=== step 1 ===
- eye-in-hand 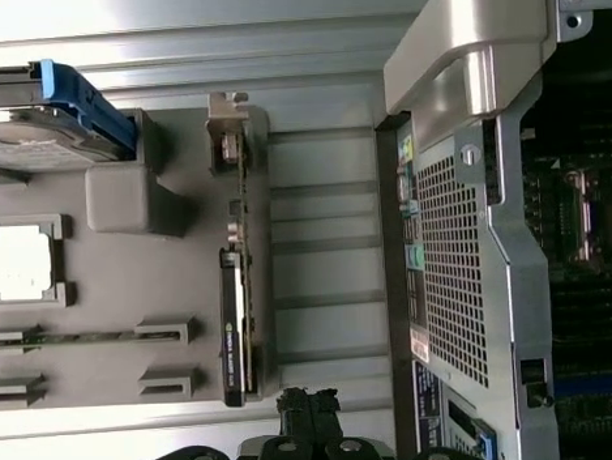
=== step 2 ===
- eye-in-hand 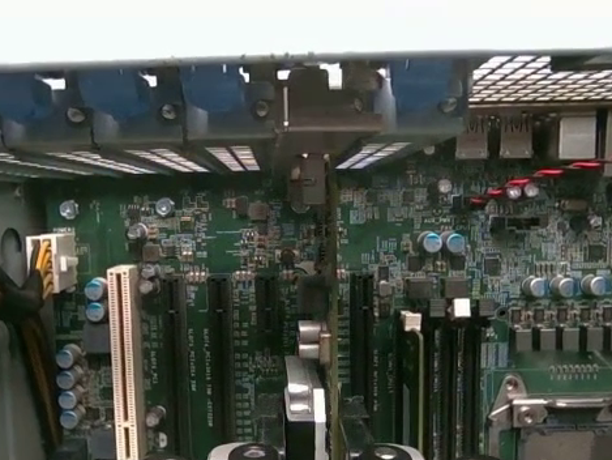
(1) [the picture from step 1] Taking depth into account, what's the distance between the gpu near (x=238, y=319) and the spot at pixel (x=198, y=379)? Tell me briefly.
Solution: Approximately 9.7 centimetres.
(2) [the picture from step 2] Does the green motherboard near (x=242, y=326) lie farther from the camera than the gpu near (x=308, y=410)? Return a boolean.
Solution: true
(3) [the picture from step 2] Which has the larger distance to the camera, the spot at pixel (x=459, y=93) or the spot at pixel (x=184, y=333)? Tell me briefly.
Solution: The spot at pixel (x=184, y=333), I'd say.
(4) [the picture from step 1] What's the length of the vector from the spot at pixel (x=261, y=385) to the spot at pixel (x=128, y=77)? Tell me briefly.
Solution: ~23.7 centimetres
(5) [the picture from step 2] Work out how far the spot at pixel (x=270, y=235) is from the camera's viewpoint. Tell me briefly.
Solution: The spot at pixel (x=270, y=235) sits about 22.3 centimetres away.
